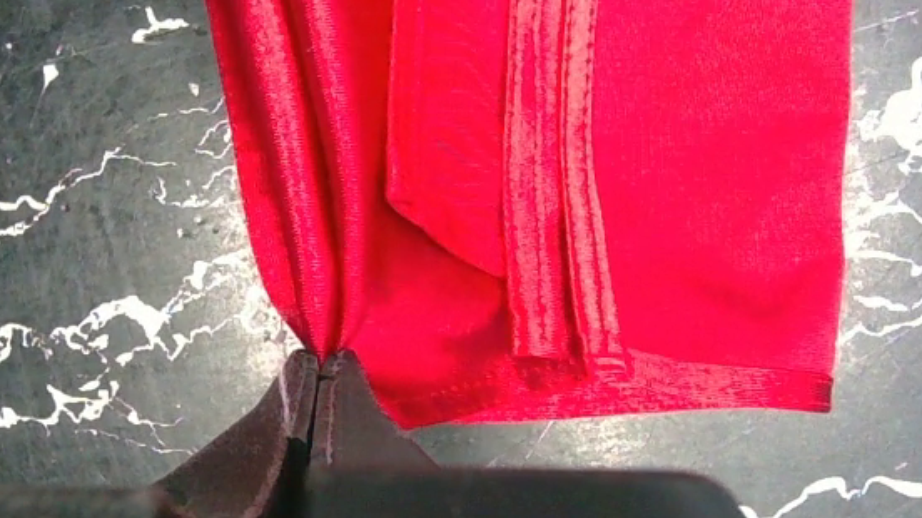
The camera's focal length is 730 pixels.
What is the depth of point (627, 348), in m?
0.173
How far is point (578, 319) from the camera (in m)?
0.168
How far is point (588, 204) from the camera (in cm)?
16.8
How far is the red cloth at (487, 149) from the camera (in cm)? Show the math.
True size ≈ 14.3 cm
Opposite edges: (236, 149), (842, 149)
Apparent size = 842 − 236 = 606 px
Distance from the camera = focal length × true size / apparent size = 730 × 14.3 / 606 = 17.2 cm
